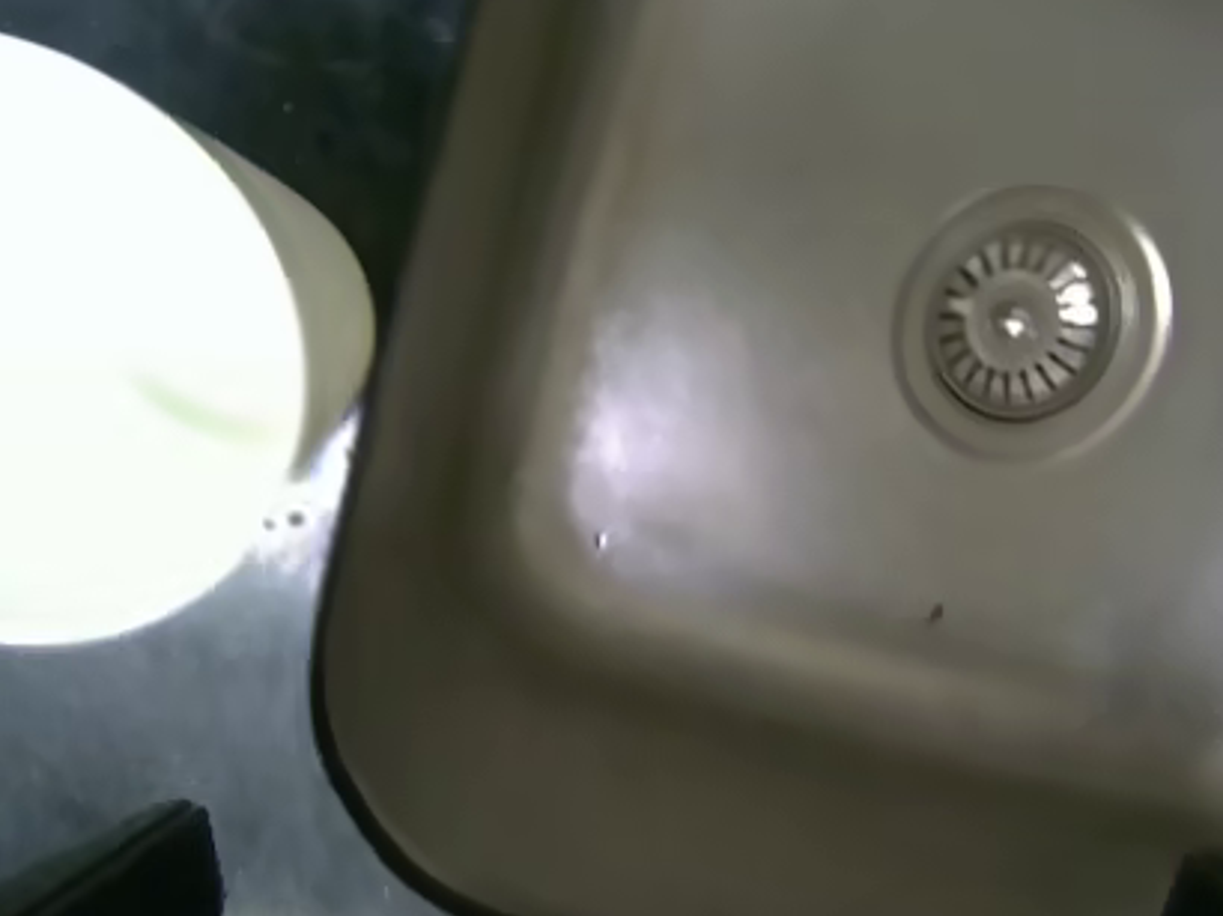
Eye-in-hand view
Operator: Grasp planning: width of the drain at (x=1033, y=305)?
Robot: The drain at (x=1033, y=305): about 11.5 centimeters.
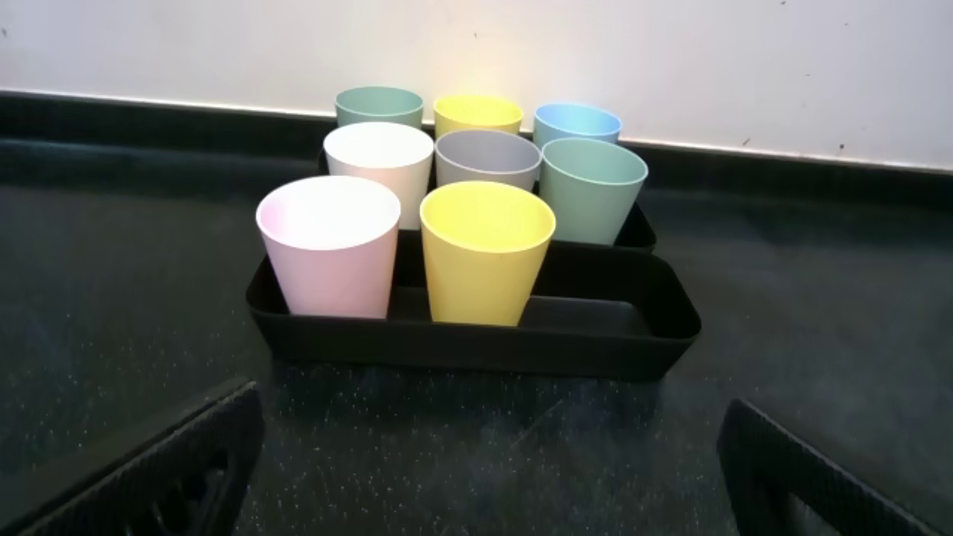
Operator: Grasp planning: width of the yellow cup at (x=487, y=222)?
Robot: The yellow cup at (x=487, y=222): about 6.4 centimeters.
